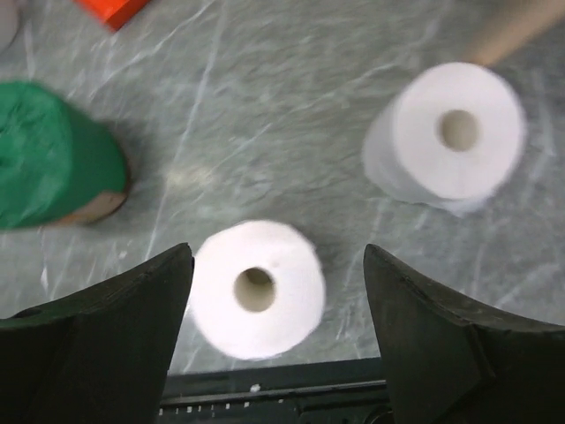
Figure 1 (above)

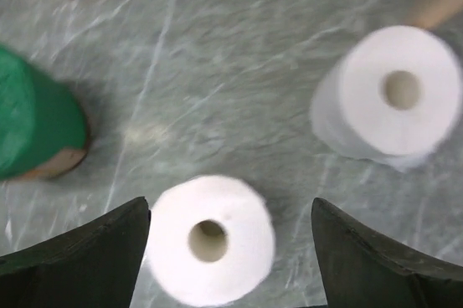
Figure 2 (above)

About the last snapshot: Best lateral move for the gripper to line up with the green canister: left.
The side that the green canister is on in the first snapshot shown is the left.
